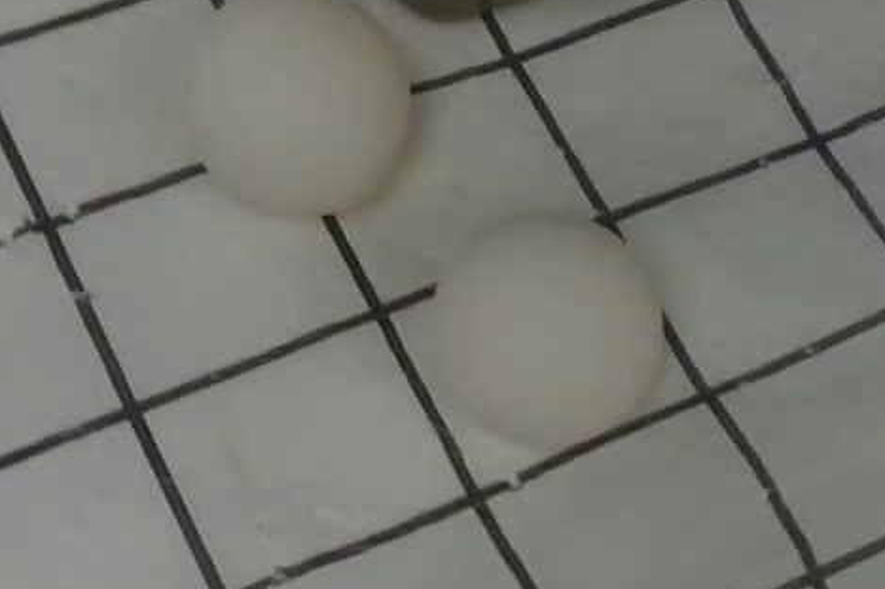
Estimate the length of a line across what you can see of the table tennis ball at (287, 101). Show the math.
Physical size: about 3.8 cm
Opposite edges: (194, 101), (410, 101)
Size in the image = 410 - 194 = 216 px
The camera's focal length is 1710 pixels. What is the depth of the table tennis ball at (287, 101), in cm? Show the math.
Depth = focal length * physical size / size in the image = 1710 * 3.8 / 216 = 30.1 cm
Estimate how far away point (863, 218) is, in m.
0.334
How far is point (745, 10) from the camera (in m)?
0.349
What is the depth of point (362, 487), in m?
0.302
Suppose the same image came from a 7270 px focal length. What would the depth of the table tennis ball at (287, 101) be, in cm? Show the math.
Depth = focal length * physical size / size in the image = 7270 * 3.8 / 216 = 127.9 cm
